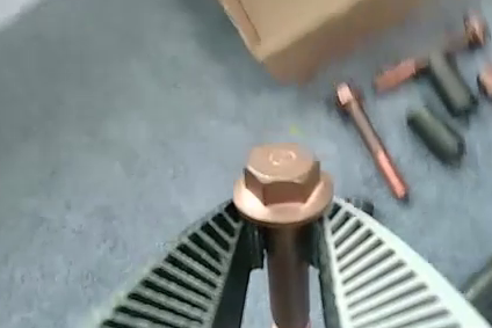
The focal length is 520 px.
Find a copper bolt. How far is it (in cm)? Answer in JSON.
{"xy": [348, 95], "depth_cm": 32.1}
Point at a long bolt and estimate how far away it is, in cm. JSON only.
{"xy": [475, 36], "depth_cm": 30.9}
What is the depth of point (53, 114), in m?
0.41
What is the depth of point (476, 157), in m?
0.30
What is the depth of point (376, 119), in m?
0.33
